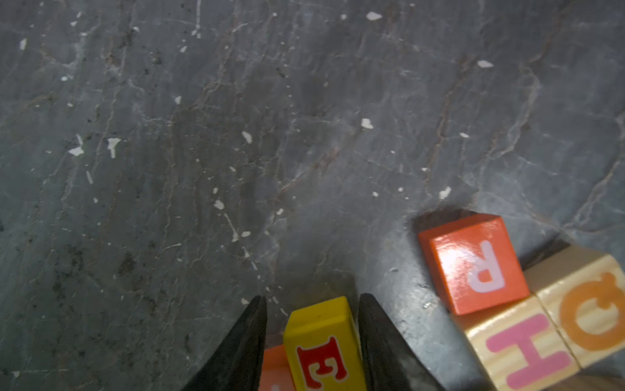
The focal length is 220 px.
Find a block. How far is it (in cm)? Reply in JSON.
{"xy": [335, 373], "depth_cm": 8.0}
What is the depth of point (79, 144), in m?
0.124
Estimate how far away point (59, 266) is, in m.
0.124
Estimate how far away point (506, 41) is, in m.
0.099
